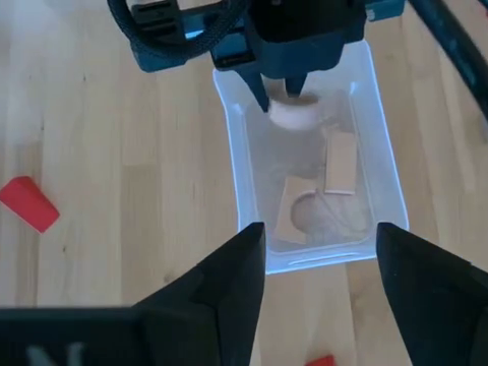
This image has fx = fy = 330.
Q: Which horizontal direction does the red block @ (22,197) take toward the plain light-wood block @ (341,141) in this image, right or left?
A: right
Q: Is the plain light-wood block @ (341,141) wider than 6.9 centimetres across?
A: no
Q: with the plain light-wood block @ (341,141) as reference, is the red block @ (22,197) up or down in the image
A: down
